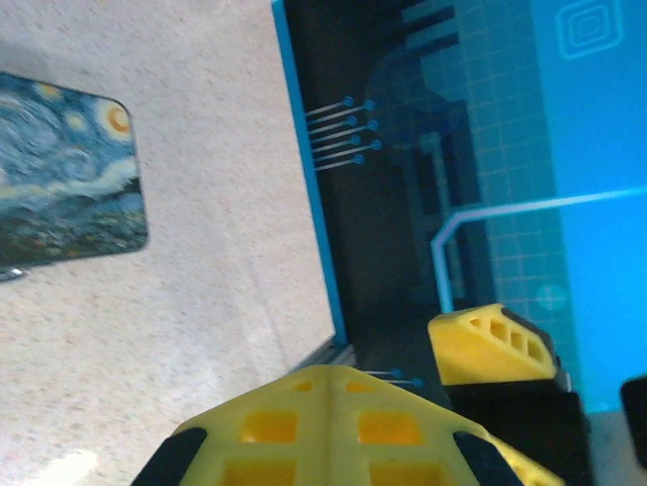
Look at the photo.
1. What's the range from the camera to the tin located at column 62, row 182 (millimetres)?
It's 280mm away.
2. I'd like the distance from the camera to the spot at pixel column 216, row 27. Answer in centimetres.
Its depth is about 57.0cm.
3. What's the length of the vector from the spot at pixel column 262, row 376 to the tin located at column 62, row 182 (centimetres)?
37.8cm or so.
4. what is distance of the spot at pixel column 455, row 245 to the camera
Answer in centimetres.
69.5cm, roughly.
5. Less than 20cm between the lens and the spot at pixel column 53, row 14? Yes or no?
No
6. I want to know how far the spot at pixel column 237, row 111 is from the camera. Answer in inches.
23.1in.
